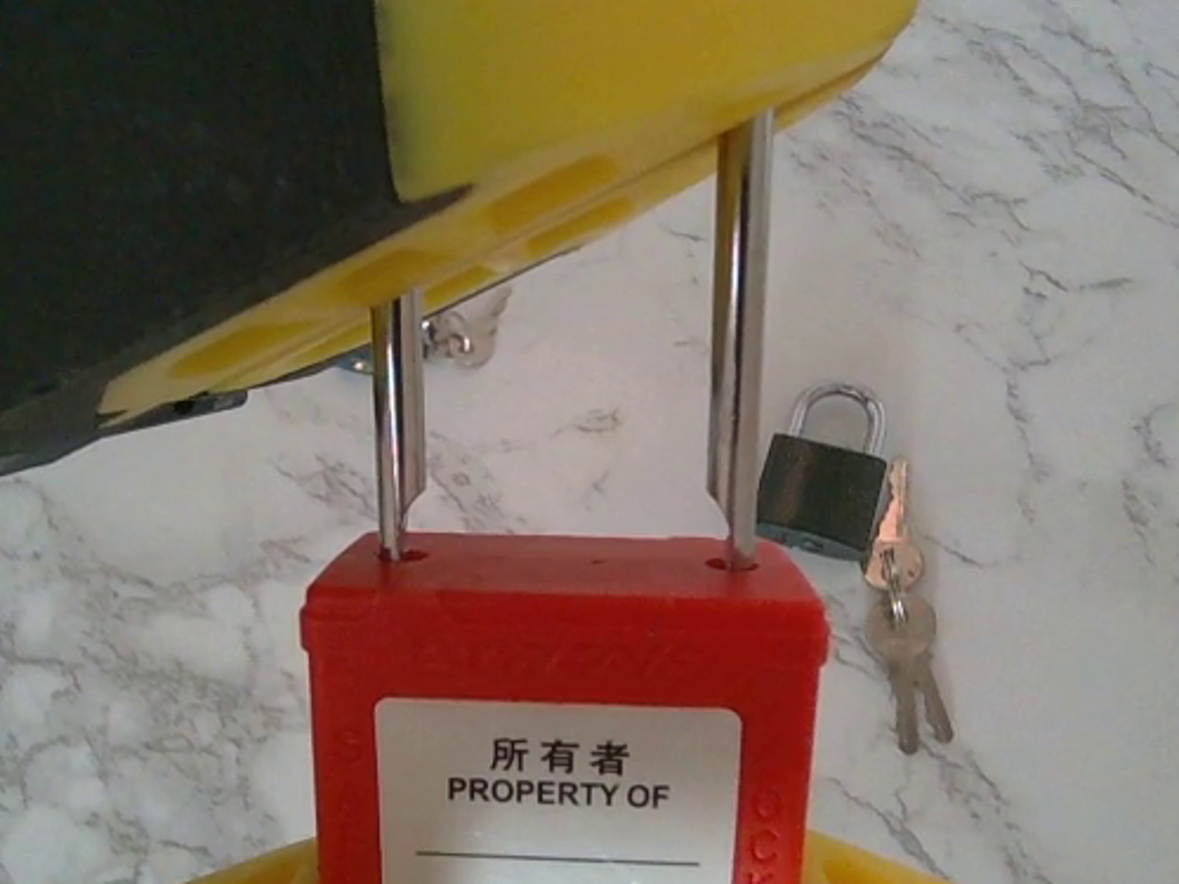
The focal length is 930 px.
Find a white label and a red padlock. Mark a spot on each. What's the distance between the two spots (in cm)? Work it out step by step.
White label: at (560, 835), depth ≈ 6.8 cm
Red padlock: at (564, 724), depth ≈ 6.7 cm
Difference in the image plane ≈ 0.9 cm
Depth difference = 6.8 − 6.7 = 0.1 cm
Total distance = √(difference in the image plane² + depth difference²) = √(0.9² + 0.1²) = 0.9 cm
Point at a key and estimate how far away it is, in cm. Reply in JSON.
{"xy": [894, 552], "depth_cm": 25.0}
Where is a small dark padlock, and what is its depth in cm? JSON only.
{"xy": [821, 489], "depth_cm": 24.8}
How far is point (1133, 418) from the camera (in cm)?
25.5
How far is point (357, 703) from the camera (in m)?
0.068
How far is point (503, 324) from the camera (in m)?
0.295
